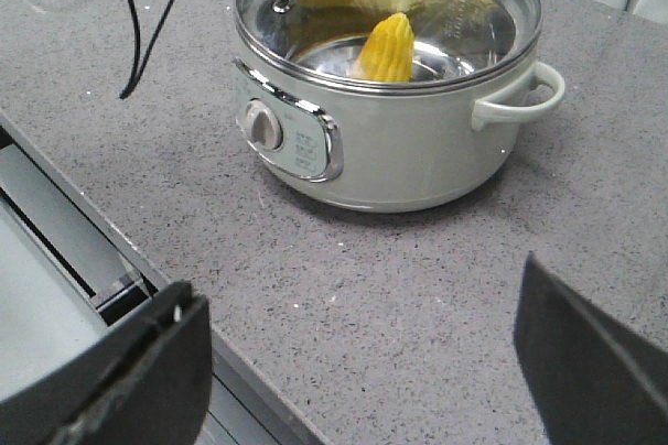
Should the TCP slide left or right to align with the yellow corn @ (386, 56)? Right
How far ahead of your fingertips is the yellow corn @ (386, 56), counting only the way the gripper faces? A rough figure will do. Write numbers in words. Thirty-six centimetres
